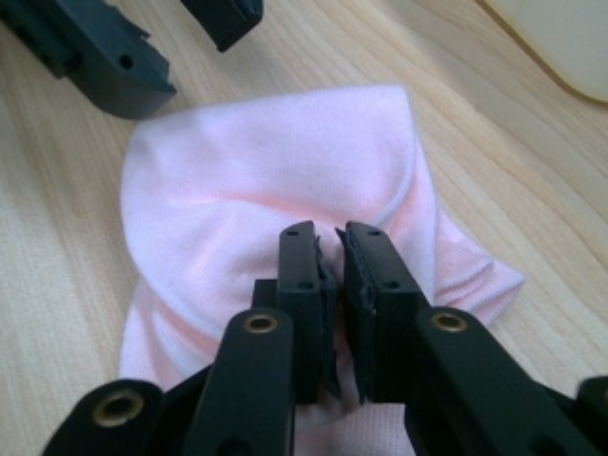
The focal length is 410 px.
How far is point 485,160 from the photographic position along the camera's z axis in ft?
0.483

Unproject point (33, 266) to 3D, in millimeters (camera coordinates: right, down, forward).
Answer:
(-77, 11, 116)

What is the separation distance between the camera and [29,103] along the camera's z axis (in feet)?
0.459

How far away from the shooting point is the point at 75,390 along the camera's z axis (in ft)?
0.337

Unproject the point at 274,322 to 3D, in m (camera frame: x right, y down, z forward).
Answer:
(-0.005, 0.014, 0.063)

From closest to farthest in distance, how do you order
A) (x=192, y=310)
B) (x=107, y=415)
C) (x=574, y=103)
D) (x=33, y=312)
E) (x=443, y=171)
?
1. (x=107, y=415)
2. (x=192, y=310)
3. (x=33, y=312)
4. (x=443, y=171)
5. (x=574, y=103)

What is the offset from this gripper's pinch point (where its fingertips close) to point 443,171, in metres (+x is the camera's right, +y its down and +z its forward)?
(0.042, -0.026, 0.031)

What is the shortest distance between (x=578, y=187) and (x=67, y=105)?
0.181 m

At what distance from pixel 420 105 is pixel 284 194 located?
0.084 metres

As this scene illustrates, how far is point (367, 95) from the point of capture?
10.4 centimetres

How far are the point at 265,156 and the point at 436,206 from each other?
44mm

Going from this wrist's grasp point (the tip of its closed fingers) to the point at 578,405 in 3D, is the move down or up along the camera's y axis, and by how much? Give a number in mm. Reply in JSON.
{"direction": "down", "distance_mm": 17}

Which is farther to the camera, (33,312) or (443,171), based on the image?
(443,171)

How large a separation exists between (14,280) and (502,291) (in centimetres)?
13.0

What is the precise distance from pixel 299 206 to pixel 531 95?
0.121m

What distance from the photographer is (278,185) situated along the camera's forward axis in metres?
0.098

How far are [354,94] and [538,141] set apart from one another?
0.293ft

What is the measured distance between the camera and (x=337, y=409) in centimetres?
8.6

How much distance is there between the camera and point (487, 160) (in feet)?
0.483

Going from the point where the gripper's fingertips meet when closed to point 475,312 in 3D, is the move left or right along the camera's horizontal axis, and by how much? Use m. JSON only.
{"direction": "right", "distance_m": 0.034}

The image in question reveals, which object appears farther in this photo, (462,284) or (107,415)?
(462,284)

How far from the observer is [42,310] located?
0.111 meters

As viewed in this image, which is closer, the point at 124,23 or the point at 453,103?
the point at 124,23

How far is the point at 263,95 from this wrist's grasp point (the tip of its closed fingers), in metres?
0.071

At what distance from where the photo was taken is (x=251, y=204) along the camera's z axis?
9.8 cm

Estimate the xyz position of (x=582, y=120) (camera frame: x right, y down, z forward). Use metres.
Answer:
(0.107, -0.041, 0.160)

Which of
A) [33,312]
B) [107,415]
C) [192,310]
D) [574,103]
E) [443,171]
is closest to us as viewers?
[107,415]
